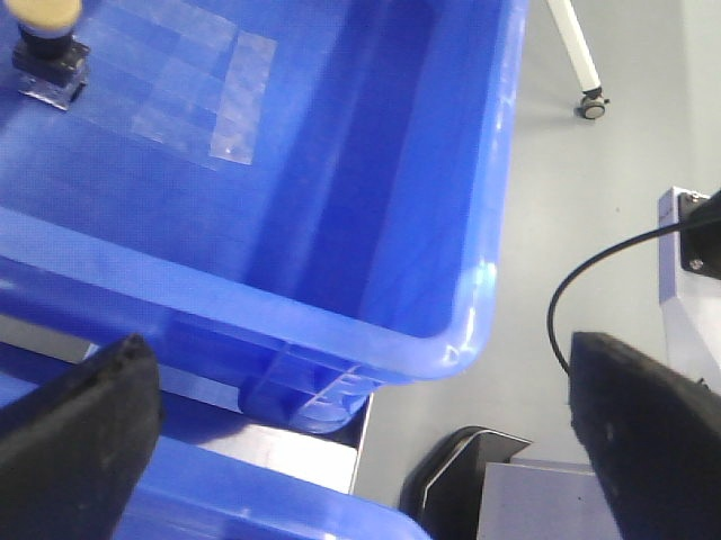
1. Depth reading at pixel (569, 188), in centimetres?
151.2 centimeters
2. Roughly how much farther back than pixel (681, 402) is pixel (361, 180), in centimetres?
34.7 centimeters
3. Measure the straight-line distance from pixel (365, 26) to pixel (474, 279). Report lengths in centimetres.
35.4 centimeters
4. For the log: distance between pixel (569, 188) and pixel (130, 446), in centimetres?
156.0 centimeters
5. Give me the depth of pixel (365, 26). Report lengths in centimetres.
49.7 centimeters
